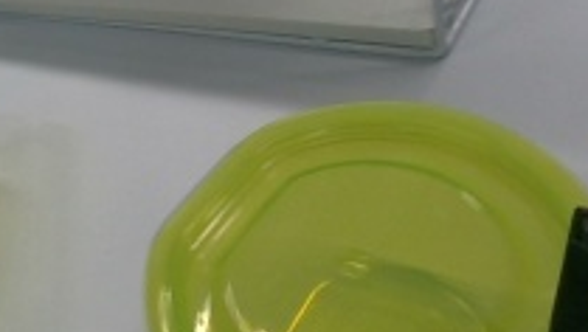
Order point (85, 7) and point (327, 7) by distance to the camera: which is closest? point (327, 7)
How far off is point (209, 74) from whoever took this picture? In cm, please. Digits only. 31.8
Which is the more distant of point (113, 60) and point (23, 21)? point (23, 21)
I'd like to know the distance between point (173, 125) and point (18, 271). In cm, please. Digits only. 10.1
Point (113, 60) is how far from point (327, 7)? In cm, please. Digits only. 12.9
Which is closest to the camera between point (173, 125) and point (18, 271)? point (18, 271)
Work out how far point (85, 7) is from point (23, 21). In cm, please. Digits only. 7.0
